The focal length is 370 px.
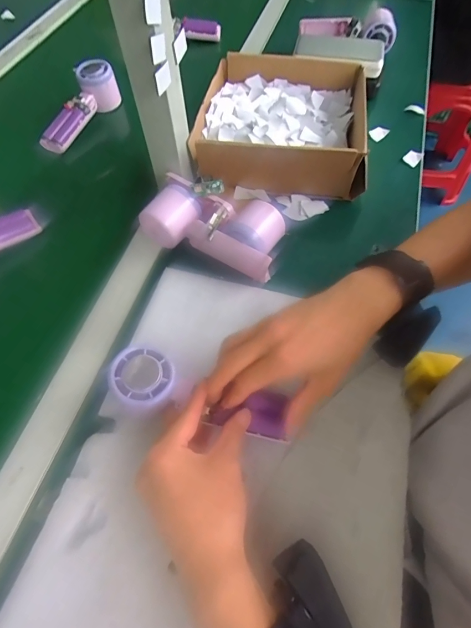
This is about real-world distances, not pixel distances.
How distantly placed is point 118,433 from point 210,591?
0.517 feet

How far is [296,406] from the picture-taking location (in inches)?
11.61

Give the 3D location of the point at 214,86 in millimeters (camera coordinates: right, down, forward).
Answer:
(-29, -319, 514)

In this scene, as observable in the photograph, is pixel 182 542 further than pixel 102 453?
No

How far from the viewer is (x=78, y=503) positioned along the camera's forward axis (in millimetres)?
309

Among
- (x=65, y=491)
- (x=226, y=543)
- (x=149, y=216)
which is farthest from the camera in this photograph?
(x=149, y=216)

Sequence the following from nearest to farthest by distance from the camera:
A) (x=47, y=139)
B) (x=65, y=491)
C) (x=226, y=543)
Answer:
(x=226, y=543) → (x=65, y=491) → (x=47, y=139)

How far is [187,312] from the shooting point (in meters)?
0.391

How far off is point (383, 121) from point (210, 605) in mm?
631

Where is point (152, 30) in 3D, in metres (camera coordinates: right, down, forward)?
(-0.074, -0.252, 0.325)

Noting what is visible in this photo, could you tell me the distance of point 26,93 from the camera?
613mm

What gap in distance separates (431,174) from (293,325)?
1373mm

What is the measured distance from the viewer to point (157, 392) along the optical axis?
304 mm

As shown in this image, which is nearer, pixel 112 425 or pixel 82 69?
pixel 112 425

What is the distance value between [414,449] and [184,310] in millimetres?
268

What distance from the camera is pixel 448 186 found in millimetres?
1369

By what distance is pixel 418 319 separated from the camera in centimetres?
33.6

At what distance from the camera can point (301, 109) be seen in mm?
525

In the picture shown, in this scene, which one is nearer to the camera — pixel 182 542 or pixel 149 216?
pixel 182 542

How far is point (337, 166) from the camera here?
440mm

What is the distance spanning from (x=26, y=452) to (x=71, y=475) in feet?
0.177

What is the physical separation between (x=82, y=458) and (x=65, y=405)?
5.9cm

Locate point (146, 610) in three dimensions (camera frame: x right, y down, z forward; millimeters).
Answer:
(-67, 221, 273)
